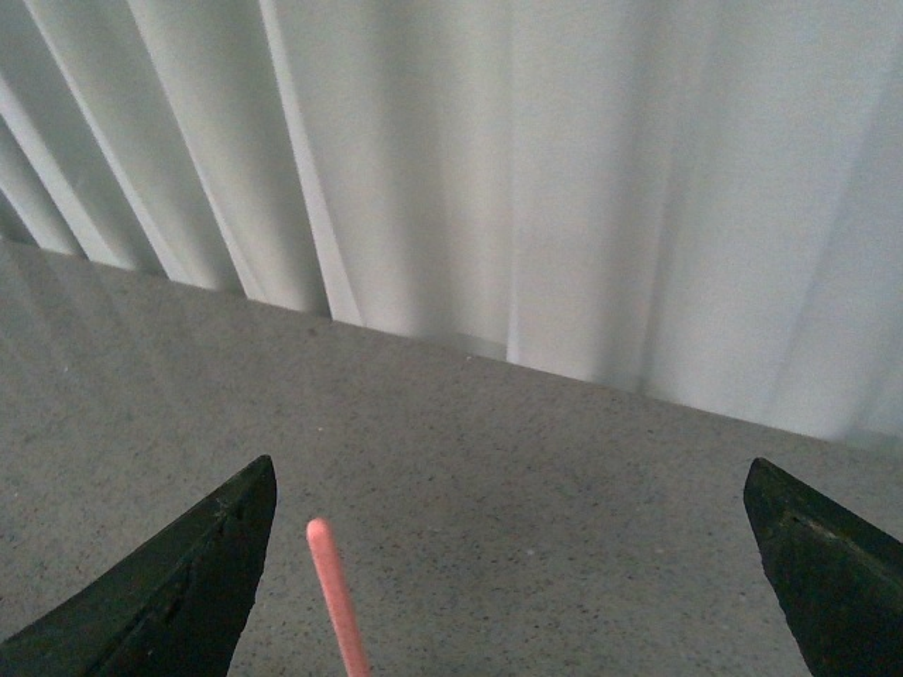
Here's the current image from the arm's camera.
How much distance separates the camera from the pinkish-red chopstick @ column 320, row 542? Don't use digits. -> eighteen centimetres
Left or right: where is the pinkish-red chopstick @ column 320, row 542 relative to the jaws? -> left
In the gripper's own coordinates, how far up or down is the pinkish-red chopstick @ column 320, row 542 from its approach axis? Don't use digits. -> eight centimetres down
